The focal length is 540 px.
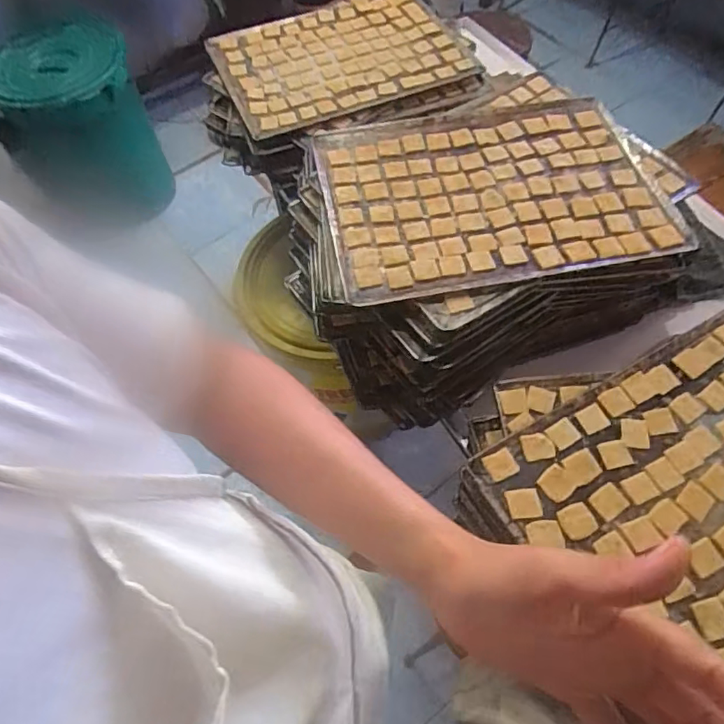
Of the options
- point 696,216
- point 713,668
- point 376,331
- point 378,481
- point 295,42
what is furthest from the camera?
point 295,42

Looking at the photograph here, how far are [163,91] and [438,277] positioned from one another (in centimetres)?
231.3

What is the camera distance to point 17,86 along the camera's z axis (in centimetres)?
190.4

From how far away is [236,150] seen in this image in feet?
3.419

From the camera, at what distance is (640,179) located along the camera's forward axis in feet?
2.498

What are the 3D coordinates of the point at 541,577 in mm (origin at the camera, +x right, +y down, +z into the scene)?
(87, 104, 256)

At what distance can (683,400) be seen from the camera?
0.626 meters

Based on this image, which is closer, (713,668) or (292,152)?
(713,668)

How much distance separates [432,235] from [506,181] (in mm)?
147

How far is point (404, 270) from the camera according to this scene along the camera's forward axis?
66.9cm

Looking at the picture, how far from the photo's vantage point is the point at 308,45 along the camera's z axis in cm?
107.8

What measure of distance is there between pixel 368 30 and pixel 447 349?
78.4cm

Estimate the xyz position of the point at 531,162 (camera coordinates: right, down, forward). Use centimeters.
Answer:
(24.4, -28.6, 78.3)

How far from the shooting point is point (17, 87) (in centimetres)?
190.6

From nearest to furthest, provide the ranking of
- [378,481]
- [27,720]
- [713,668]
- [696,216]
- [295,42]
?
[27,720], [713,668], [378,481], [696,216], [295,42]

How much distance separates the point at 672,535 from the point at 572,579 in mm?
391

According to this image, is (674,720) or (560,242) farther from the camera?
(560,242)

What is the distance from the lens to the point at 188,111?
96.73 inches

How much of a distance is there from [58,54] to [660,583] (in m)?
2.347

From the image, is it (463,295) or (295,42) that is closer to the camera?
(463,295)

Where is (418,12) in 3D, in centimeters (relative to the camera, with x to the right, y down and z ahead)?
(11.2, -69.0, 108.9)

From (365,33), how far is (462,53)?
19.4 centimetres

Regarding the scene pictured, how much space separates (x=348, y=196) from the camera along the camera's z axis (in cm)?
74.4
